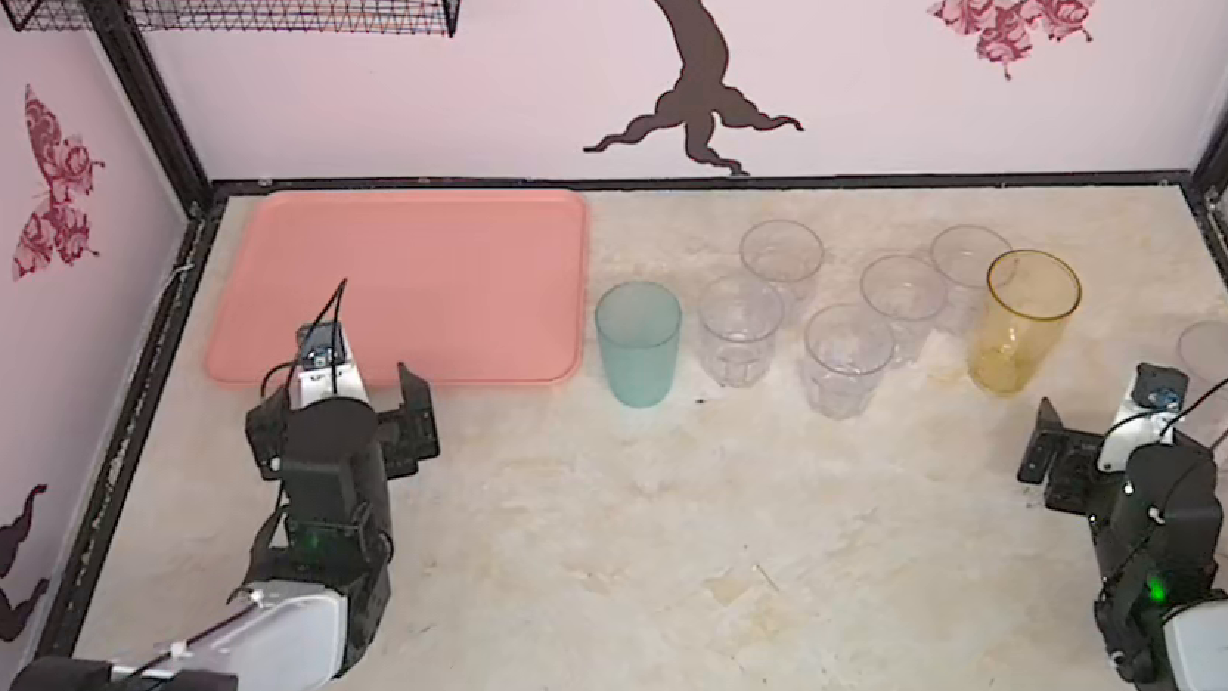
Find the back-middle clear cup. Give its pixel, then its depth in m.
(906, 291), 1.083 m
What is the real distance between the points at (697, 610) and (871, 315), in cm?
31.6
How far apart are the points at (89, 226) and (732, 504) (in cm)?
68.2
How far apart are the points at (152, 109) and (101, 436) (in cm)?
34.4
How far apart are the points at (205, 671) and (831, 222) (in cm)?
85.4
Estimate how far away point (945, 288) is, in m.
1.037
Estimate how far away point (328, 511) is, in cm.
68.8
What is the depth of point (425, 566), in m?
0.944
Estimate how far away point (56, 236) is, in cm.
100.2
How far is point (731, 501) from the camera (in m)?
0.980
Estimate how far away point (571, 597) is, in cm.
92.7
